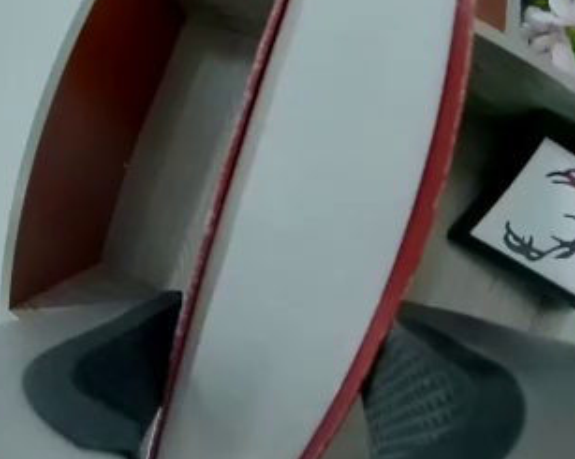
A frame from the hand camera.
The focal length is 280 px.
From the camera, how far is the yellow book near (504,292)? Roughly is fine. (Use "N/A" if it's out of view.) N/A
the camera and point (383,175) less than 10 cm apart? Yes
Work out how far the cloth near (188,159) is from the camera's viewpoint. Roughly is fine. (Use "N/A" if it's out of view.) N/A
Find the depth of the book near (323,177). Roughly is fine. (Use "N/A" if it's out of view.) About 6 cm
